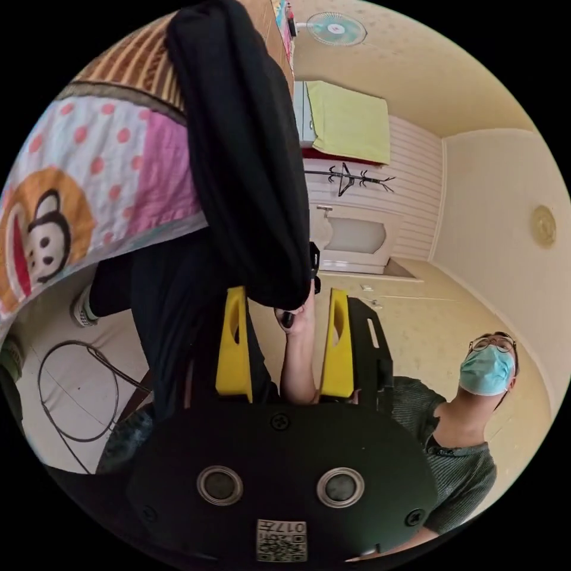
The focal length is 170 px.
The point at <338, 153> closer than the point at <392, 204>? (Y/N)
Y
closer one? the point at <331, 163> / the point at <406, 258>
the point at <331, 163>
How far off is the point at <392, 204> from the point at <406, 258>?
1.00 m
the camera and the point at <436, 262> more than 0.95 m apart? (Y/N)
Y
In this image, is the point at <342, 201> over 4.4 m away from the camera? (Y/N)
N
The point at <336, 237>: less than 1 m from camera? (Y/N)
N
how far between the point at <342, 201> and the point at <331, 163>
0.55 m
